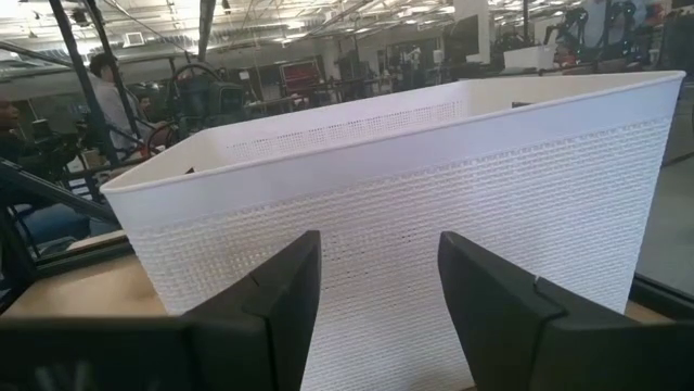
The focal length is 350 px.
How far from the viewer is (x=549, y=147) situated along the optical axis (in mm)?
218

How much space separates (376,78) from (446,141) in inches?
195.62

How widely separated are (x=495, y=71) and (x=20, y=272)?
3.773 m

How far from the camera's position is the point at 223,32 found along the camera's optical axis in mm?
4573

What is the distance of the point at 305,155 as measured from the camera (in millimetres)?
185

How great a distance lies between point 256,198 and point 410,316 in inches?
4.85

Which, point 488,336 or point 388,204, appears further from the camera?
point 388,204

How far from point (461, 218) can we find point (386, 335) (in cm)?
8.9

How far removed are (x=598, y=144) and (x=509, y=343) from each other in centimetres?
21.3

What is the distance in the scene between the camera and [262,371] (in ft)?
0.182

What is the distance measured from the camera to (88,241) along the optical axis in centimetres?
77.8

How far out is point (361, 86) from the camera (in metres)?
4.929

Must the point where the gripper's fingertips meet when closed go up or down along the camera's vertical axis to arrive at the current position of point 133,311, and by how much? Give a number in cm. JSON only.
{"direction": "down", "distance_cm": 14.6}

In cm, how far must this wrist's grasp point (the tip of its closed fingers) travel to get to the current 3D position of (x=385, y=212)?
8.8

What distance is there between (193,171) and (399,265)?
0.777 ft

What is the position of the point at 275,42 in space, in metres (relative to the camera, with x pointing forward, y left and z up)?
(4.719, 0.950, 2.010)

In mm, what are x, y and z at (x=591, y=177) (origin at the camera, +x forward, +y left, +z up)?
(233, -165, 9)

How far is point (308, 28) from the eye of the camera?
15.546 feet

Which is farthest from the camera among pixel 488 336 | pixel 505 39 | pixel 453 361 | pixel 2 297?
pixel 505 39

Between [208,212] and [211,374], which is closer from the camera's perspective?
[211,374]

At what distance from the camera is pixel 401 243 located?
0.204 meters

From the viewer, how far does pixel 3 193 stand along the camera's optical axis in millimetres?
614

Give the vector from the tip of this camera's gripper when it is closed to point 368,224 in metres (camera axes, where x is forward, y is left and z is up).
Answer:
(0.088, -0.002, 0.000)

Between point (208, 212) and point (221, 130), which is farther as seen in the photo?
point (221, 130)

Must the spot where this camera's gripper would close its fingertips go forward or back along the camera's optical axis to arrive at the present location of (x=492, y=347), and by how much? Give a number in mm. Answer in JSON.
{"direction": "back", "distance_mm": 33}

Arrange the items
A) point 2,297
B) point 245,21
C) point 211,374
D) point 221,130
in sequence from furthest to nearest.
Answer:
point 245,21 → point 2,297 → point 221,130 → point 211,374

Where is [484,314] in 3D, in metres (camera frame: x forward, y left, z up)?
(0.080, -0.032, -0.028)
